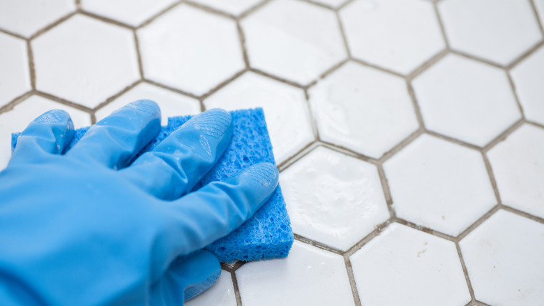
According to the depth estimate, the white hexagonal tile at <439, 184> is 0.313 meters from the camera.
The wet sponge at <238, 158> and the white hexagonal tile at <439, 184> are 0.097 meters apart.
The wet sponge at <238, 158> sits 0.293 meters from the camera.
